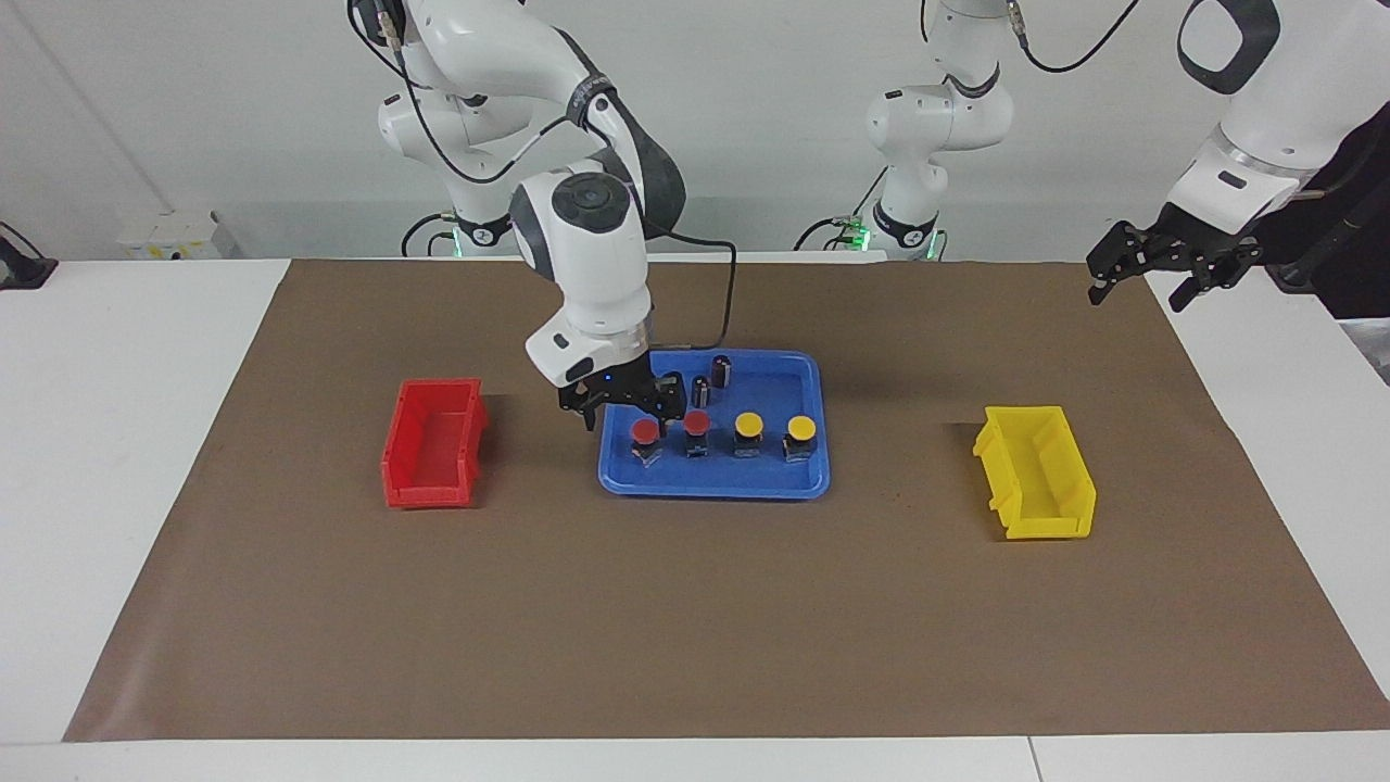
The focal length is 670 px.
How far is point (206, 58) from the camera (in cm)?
152.0
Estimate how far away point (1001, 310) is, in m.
1.185
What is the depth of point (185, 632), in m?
0.842
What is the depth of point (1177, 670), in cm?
83.9
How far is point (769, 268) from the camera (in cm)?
124.3
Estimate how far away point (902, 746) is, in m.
0.781
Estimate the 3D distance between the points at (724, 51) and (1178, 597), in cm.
138.5
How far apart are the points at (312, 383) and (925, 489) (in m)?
0.969
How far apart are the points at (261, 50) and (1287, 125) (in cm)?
183.8
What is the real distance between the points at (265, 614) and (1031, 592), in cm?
100.3
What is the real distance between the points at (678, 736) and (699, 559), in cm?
21.9
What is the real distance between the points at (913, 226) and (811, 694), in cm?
88.4
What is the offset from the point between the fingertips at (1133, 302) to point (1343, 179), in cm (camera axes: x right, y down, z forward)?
9.9, -9.3, -14.4
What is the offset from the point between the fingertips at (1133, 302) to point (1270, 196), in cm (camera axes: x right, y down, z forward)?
-1.6, -6.3, -19.8
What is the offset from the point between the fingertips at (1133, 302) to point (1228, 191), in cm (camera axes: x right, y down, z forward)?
-4.7, -6.7, -19.3
